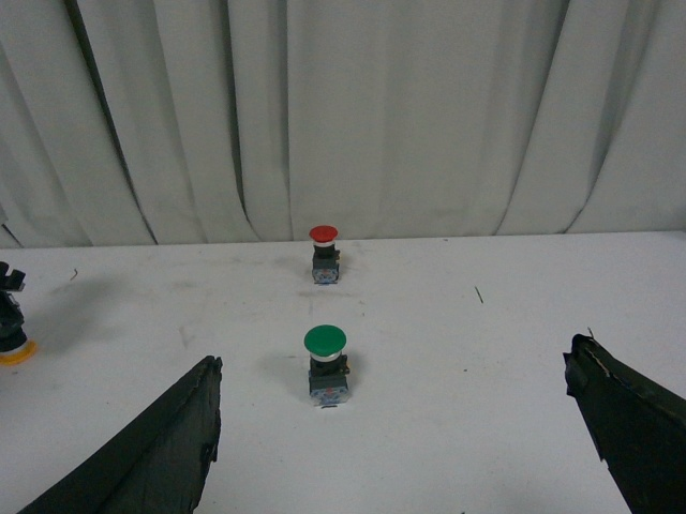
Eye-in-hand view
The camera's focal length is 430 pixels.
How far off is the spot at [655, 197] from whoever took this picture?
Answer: Around 659 mm
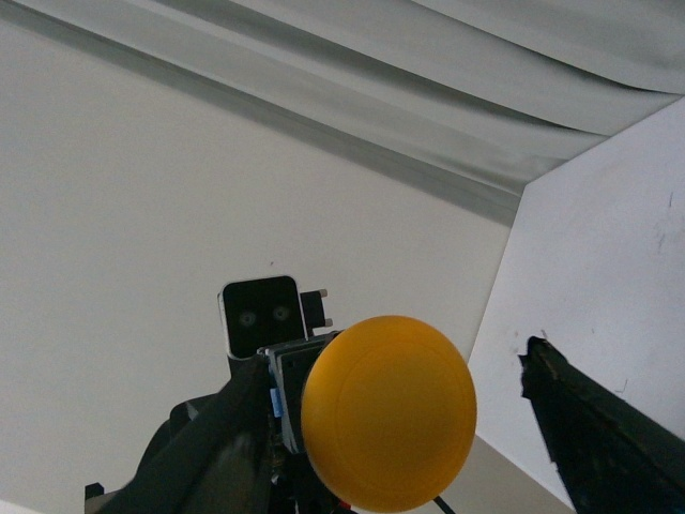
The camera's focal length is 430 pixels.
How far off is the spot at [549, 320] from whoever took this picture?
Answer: Around 608 mm
